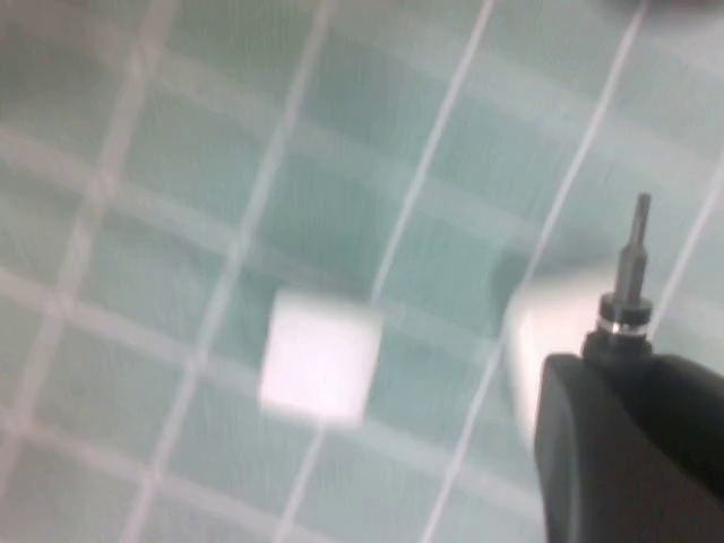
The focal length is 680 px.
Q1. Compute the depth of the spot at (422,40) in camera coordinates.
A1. ~31.1 cm.

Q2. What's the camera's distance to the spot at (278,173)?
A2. ~31.4 cm.

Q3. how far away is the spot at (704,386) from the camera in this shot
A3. ~10.4 cm.

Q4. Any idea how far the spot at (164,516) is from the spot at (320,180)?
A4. ~17.2 cm.

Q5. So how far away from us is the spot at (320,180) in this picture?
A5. ~31.6 cm.

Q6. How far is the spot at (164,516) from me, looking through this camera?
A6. ~32.1 cm.

